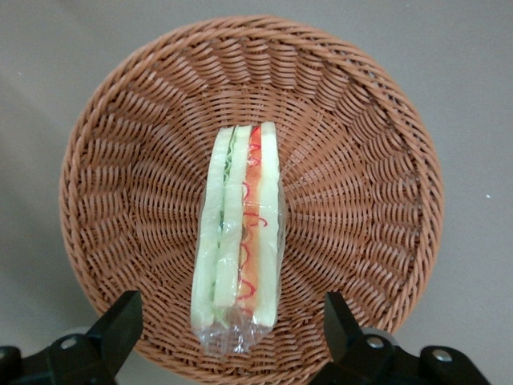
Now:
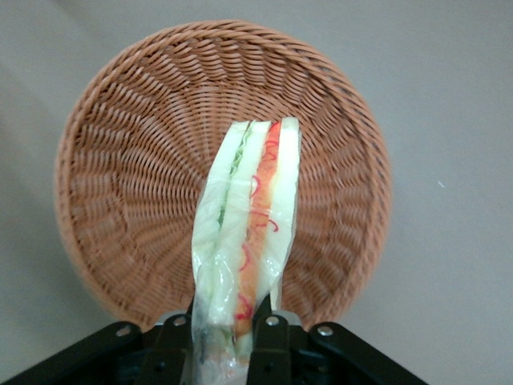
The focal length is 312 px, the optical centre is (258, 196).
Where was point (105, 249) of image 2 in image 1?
[119, 273]
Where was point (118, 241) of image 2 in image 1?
[132, 264]
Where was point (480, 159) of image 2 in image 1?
out of view
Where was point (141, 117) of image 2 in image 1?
[153, 126]
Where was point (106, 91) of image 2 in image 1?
[114, 100]
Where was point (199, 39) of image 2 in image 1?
[223, 39]
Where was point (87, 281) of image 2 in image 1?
[102, 312]
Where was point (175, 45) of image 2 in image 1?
[193, 46]
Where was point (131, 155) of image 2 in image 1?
[143, 168]
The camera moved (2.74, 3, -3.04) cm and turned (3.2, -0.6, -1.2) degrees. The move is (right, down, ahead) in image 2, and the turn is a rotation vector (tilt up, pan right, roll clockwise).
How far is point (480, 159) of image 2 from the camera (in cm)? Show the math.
In image 1: out of view, so can't triangulate
Depth ≈ 29.6 cm
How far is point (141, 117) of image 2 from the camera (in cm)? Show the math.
In image 1: (153, 126)
Lens distortion: small
Without the rotation = (153, 126) rotated by (-3.2, 0.6, 1.2) degrees = (159, 142)
Shift in y = 142 - 117 = 25 px
Pixels from centre = 142 - 196 = -54 px
Depth = (focal length · move down - pixels from centre · move ahead) / shift = (312 · 3 - (-54) · (-3.04)) / 25 = (936 - 164.16) / 25 = 771.84 / 25 = 30.9 cm
